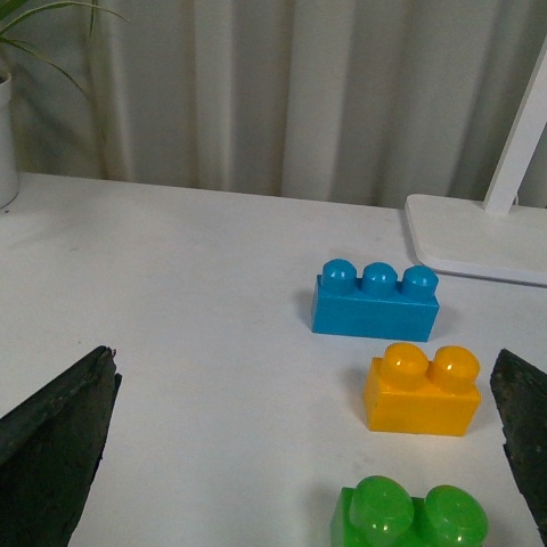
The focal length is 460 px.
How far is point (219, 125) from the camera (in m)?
0.62
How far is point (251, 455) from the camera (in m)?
0.29
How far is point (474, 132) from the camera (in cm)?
60.8
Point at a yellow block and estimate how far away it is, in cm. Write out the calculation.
Pixel: (423, 394)
Opposite edges: (365, 385), (479, 392)
Size in pixels = sqrt((479 - 365)^2 + (392 - 385)^2) = 114 px
Actual size: about 7.1 cm
Distance = focal length * actual size / size in pixels = 460 * 7.1 / 114 = 28.6 cm
